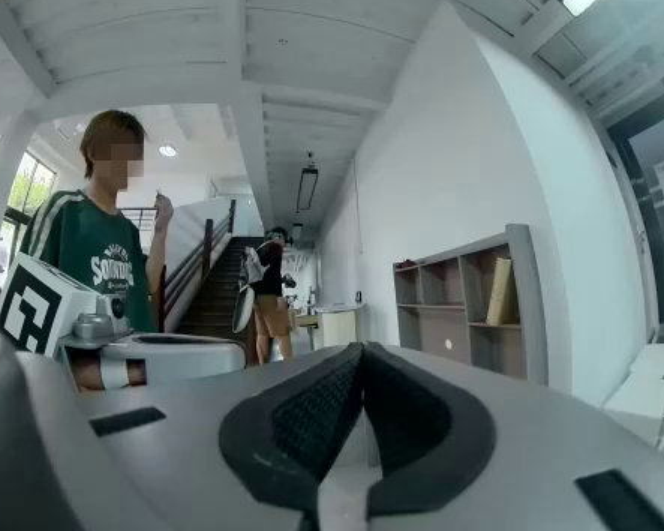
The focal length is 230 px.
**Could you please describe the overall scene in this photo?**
The photo shows a bright indoor space with white walls and a white ceiling, seen past a dark gripper in the foreground. A person in a green shirt stands on the left, and another person in shorts stands near a staircase farther back. A grey shelving unit is against the wall on the right.

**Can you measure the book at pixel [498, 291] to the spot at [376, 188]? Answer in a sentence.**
A string stretched from the book at pixel [498, 291] to the spot at [376, 188] would measure 158 cm.

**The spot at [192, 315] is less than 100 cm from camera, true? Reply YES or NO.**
NO

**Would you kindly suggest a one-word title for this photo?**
Indoors

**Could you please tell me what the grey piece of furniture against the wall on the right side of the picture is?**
A shelving unit

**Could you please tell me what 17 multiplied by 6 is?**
102

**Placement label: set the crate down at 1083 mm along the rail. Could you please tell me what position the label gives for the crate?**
The label gives the crate's position as 1083 mm along the rail.

